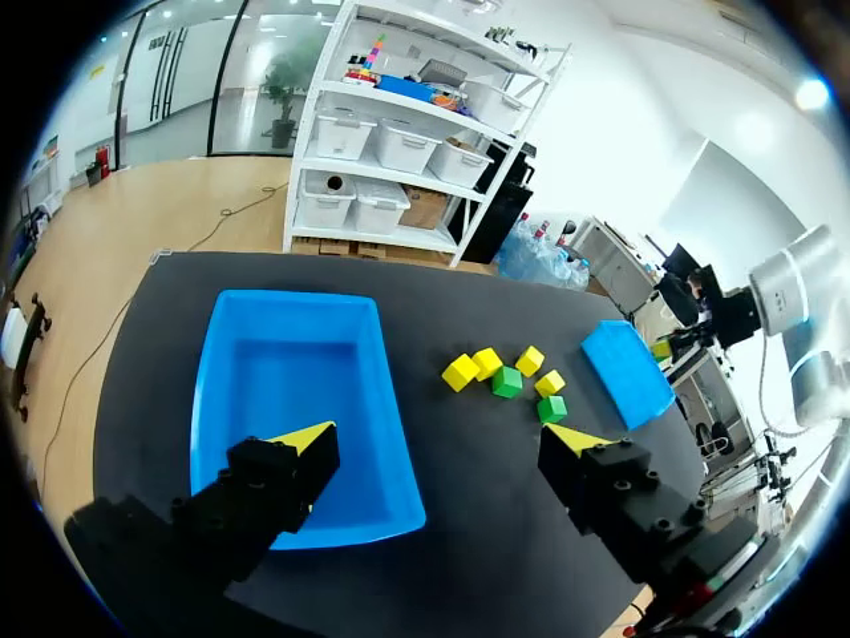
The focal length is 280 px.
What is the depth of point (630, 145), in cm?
178.7
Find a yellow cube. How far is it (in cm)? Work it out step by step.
Location: (465, 368)
Endpoints: (449, 384), (472, 360)
Apparent size = sqrt((472 - 449)**2 + (384 - 360)**2) = 33 px
Actual size ~ 4.1 cm
Distance from the camera = focal length * actual size / apparent size = 280 * 4.1 / 33 = 34.8 cm
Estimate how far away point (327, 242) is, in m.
1.503
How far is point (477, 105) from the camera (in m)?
1.135
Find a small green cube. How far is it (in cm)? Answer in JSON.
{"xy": [506, 379], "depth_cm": 35.4}
